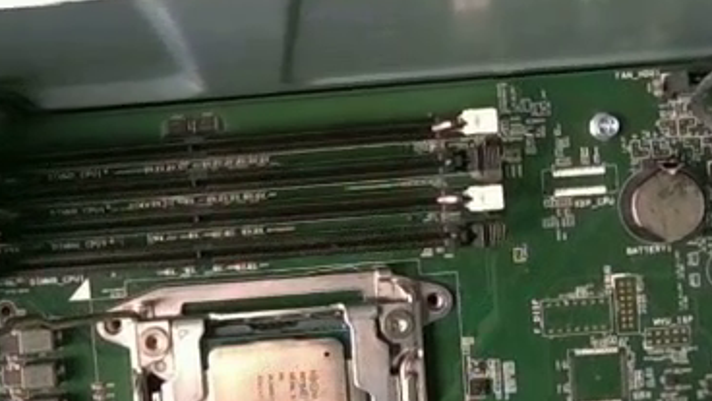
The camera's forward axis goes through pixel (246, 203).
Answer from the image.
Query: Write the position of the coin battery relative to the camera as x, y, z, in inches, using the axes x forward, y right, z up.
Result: [8.4, 4.6, 0.0]
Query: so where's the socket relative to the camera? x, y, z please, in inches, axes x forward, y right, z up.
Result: [8.6, -1.2, -2.1]
